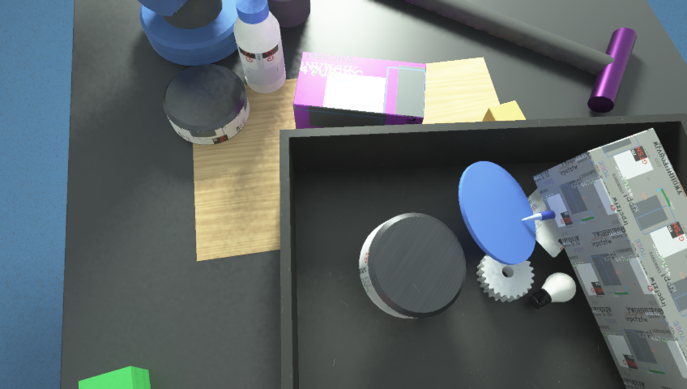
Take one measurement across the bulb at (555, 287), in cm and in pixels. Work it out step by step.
True size ≈ 3.9 cm
Opposite edges: (530, 295), (574, 283)
Apparent size = √((574 - 530)² + (295 - 283)²) = 46 px
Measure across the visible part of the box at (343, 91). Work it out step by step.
True size ≈ 12.3 cm
Opposite edges: (295, 90), (424, 95)
Apparent size = √((424 - 295)² + (95 - 90)²) = 129 px
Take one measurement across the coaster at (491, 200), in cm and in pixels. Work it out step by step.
True size ≈ 9.3 cm
Opposite edges: (475, 163), (519, 263)
Apparent size = √((519 - 475)² + (263 - 163)²) = 109 px
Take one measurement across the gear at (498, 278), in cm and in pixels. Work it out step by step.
True size ≈ 4.7 cm
Opposite edges: (479, 276), (530, 283)
Apparent size = √((530 - 479)² + (283 - 276)²) = 51 px
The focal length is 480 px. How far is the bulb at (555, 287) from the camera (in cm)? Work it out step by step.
Depth = focal length × true size / apparent size = 480 × 3.9 / 46 = 40.7 cm
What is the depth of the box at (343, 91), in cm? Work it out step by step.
Depth = focal length × true size / apparent size = 480 × 12.3 / 129 = 45.8 cm
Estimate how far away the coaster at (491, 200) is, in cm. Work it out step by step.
Depth = focal length × true size / apparent size = 480 × 9.3 / 109 = 41.0 cm
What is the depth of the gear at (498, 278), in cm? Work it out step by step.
Depth = focal length × true size / apparent size = 480 × 4.7 / 51 = 44.2 cm
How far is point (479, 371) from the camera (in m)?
0.416
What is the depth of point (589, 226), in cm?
38.9
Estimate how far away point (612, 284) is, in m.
0.384
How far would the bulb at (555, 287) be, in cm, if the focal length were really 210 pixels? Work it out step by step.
Depth = focal length × true size / apparent size = 210 × 3.9 / 46 = 17.8 cm
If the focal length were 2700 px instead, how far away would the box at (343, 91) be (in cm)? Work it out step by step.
Depth = focal length × true size / apparent size = 2700 × 12.3 / 129 = 257.4 cm
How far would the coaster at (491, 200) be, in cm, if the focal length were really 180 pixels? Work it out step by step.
Depth = focal length × true size / apparent size = 180 × 9.3 / 109 = 15.4 cm
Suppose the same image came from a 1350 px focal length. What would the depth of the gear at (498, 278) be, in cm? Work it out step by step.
Depth = focal length × true size / apparent size = 1350 × 4.7 / 51 = 124.4 cm
